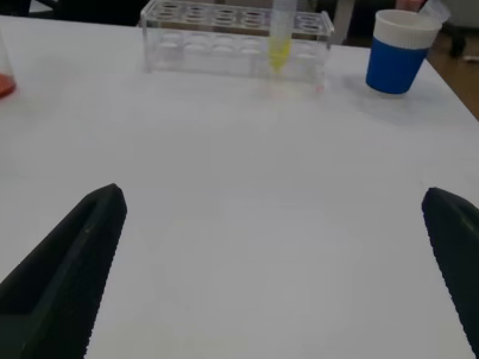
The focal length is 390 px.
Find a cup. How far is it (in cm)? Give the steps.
Pixel: (405, 32)
Edges: (372, 48), (424, 56)
Apparent span = √((424 - 372)² + (56 - 48)²) = 53 px
Real span ≈ 6.3 cm
Depth = focal length × real span / apparent span = 390 × 6.3 / 53 = 46.4 cm
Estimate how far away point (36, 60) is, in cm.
52.6
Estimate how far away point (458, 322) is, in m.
0.257
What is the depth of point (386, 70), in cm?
48.2
